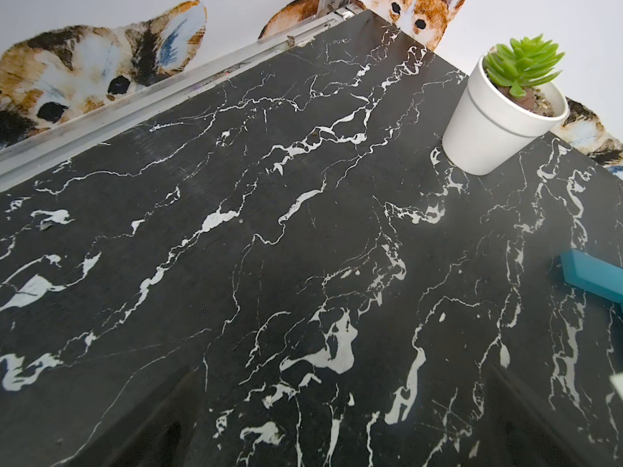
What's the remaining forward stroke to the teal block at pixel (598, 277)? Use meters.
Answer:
0.158 meters.
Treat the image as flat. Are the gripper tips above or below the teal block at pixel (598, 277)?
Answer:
Below.
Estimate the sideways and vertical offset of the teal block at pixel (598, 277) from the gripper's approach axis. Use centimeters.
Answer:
Right by 23.8 centimeters, down by 8.5 centimeters.
